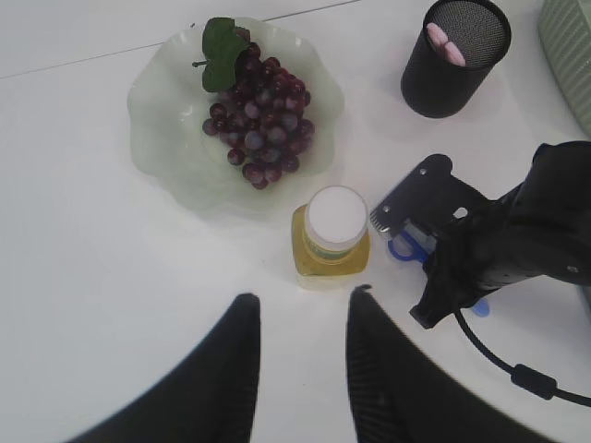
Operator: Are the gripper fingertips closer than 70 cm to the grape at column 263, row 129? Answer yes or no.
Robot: yes
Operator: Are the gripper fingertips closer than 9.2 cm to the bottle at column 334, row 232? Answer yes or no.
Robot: no
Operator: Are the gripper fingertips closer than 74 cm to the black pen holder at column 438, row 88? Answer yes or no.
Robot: yes
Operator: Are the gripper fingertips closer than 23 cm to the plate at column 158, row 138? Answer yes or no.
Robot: no
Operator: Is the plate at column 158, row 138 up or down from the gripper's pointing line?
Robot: down
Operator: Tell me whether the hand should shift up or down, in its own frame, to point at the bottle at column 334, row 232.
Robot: down
